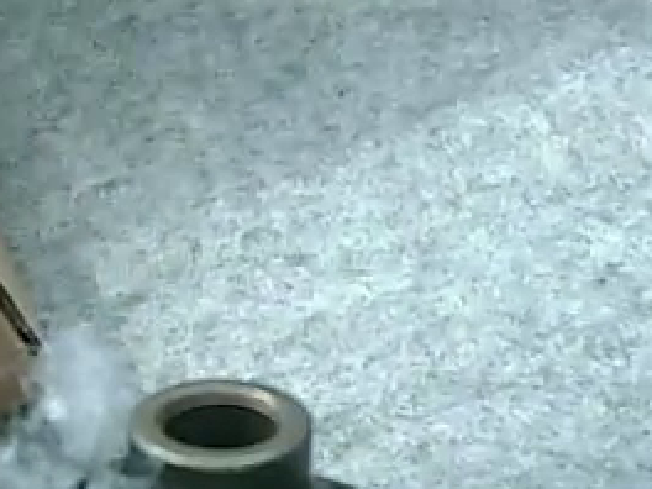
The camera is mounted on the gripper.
**What is the depth value of the spot at pixel (53,53)? Use a full sentence.**
The distance between the lens and the spot at pixel (53,53) is 11.9 in.

**How far are the spot at pixel (53,53) and the spot at pixel (183,487) from each other? Use a full sentence.**
The distance from the spot at pixel (53,53) to the spot at pixel (183,487) is 8.7 in.

**How far do you reckon the spot at pixel (631,428) is from the spot at pixel (230,203)? Use a full sentence.**
As the crow flies, the spot at pixel (631,428) to the spot at pixel (230,203) is 4.1 in.

**What depth does the camera see the spot at pixel (631,428) at? Use a full sentence.**
From the viewpoint of this photo, the spot at pixel (631,428) is 8.8 in away.

